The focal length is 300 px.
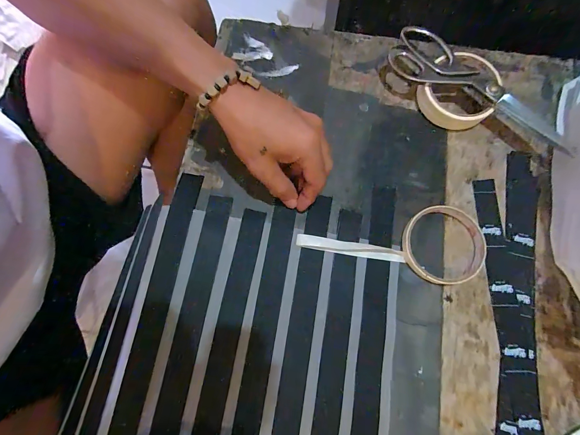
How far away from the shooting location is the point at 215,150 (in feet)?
1.138

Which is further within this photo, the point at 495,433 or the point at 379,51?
the point at 379,51

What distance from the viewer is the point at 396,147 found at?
14.04 inches

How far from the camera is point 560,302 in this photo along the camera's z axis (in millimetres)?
312

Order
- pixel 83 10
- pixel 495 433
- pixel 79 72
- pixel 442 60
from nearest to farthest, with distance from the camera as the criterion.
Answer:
pixel 83 10 < pixel 495 433 < pixel 79 72 < pixel 442 60

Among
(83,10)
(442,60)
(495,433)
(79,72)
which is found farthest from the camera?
(442,60)

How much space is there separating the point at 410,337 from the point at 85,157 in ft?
1.437

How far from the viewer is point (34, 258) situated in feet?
0.925

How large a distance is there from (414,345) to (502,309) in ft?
0.336

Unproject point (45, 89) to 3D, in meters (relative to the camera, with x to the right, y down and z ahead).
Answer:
(-0.271, -0.141, 0.329)

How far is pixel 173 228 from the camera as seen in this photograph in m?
0.328

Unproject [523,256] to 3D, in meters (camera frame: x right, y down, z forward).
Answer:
(0.256, 0.043, 0.327)

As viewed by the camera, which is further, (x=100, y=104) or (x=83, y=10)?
(x=100, y=104)

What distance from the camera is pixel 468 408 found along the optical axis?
288 mm

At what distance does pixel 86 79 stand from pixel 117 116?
49 millimetres

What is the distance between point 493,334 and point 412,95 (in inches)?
11.33

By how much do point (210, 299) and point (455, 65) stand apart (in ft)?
1.283

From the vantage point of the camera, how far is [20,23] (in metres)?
0.996

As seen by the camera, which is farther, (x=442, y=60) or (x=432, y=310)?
(x=442, y=60)

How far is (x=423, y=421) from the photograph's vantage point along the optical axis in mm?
285

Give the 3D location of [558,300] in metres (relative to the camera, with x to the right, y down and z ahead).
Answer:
(0.281, 0.087, 0.312)

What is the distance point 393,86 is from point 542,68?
0.611ft

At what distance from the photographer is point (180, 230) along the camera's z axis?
0.328m
